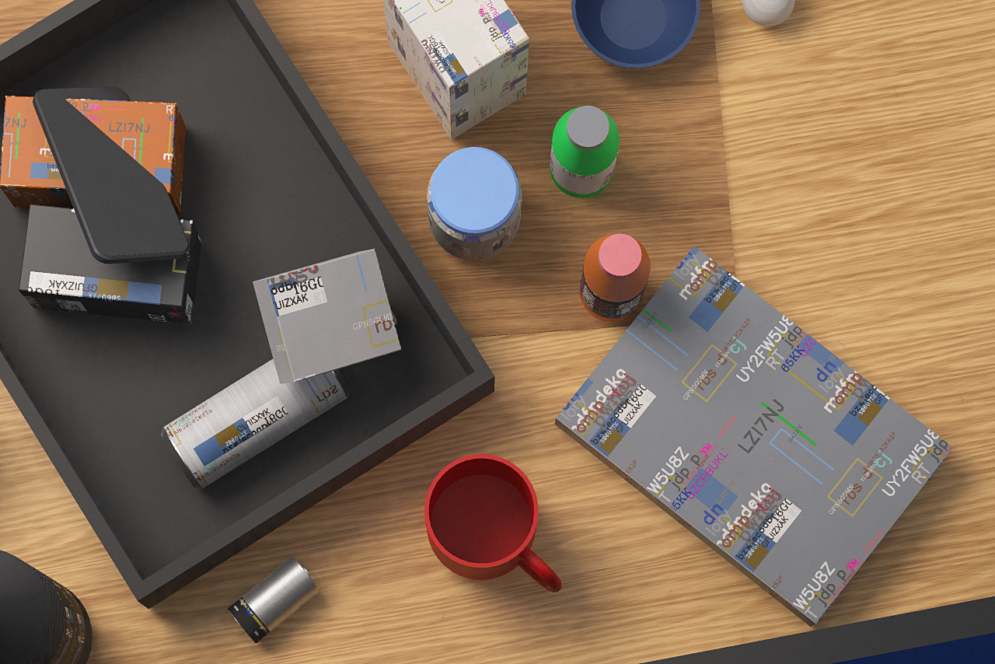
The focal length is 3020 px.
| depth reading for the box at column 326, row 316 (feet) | 7 |
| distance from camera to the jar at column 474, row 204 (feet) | 7 |
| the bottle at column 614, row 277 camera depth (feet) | 7 |
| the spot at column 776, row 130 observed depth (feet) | 7 |
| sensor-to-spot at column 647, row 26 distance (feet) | 7 |
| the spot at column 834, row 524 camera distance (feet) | 7 |
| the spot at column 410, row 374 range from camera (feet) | 7 |
